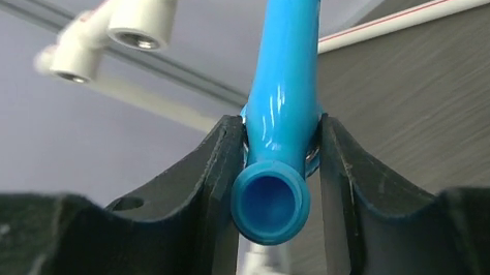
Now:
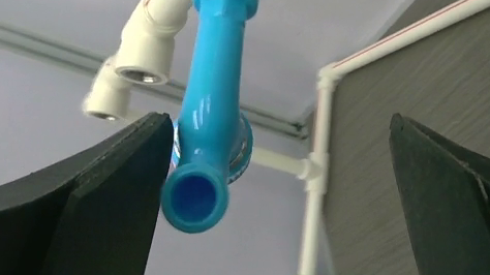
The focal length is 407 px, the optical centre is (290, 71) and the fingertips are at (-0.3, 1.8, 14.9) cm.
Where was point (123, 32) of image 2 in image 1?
out of view
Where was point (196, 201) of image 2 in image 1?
[272, 206]
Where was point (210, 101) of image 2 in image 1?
[285, 90]
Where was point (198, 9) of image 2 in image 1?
out of view
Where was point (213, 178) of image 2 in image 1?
[291, 180]
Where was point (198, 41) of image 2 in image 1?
[268, 18]
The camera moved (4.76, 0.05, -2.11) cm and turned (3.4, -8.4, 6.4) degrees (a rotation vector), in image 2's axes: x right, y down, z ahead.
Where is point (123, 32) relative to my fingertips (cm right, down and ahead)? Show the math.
Match in image 1: out of view, so can't triangulate
Estimated depth: about 29.5 cm
Right of the camera = (x - centre x) * depth / focal length = (123 - 290) * 29.5 / 407 = -12.1 cm
Down from the camera = (y - centre y) * depth / focal length = (32 - 71) * 29.5 / 407 = -2.8 cm
Offset = (right, down, depth) - fingertips = (-12.1, -2.8, 29.5) - (-0.3, 1.8, 14.9) = (-11.8, -4.6, 14.6) cm
Between the fingers? no
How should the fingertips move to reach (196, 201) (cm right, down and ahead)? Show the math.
Match in image 1: (272, 206)
Lens distortion: small
Without the rotation = (272, 206) rotated by (-3.4, 8.4, -6.4) degrees = (349, 232)
Disparity in x = 349 - 196 = 153 px
Pixels from centre = 349 - 290 = 59 px
Depth = (focal length * move right - pixels from centre * move ahead) / disparity = (407 * 4.76 - 59 * (-2.11)) / 153 = (1937.32 - (-124.49)) / 153 = 2061.81 / 153 = 13.5 cm
Right of the camera = (x - centre x) * depth / focal length = (196 - 290) * 13.5 / 407 = -3.1 cm
Down from the camera = (y - centre y) * depth / focal length = (201 - 71) * 13.5 / 407 = 4.3 cm
Offset = (right, down, depth) - fingertips = (-3.1, 4.3, 13.5) - (-0.3, 1.8, 14.9) = (-2.8, 2.5, -1.4) cm
Between the fingers? maybe
